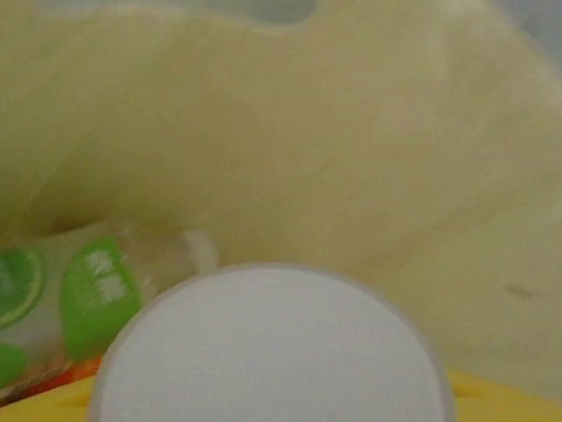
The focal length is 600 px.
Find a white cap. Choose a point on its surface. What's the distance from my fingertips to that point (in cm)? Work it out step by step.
Where the fingertips would meet: pixel (268, 396), depth ≈ 9.3 cm
White cap: pixel (268, 399), depth ≈ 6.3 cm
Ahead = object depth - fingertip depth = 6.3 - 9.3 = -3.0 cm
Right of the fingertips ≈ 0.0 cm
Down from the fingertips ≈ -1.1 cm
Straight-line distance = √(ahead² + right² + down²) = √((-3.0)² + 0.0² + (-1.1)²) = 3.2 cm
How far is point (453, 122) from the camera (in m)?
0.211
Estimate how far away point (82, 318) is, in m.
0.266
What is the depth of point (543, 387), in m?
0.215
